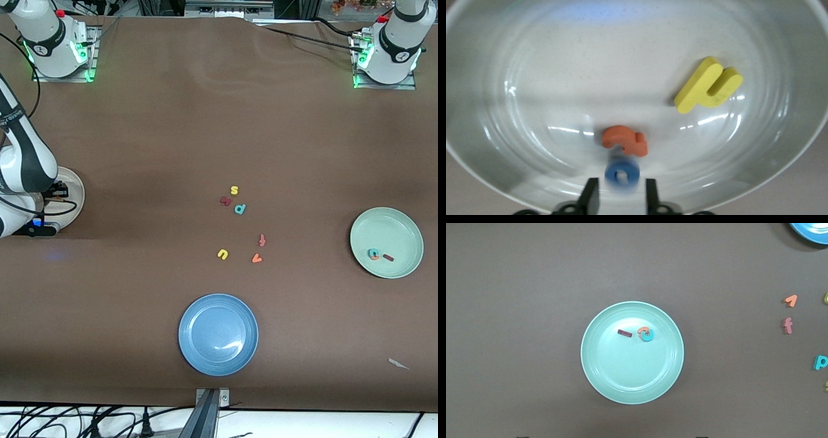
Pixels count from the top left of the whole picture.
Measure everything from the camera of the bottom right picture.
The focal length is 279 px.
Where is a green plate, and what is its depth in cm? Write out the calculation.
Position in the image: (614, 370)
Opposite edges: (580, 352), (684, 352)
Span in pixels = 684 - 580 = 104 px
Physical span ≈ 19.9 cm
Depth = focal length × physical span / span in pixels = 279 × 19.9 / 104 = 53.4 cm
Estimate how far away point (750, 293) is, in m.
0.573
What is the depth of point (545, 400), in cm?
54.7
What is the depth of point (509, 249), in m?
0.535
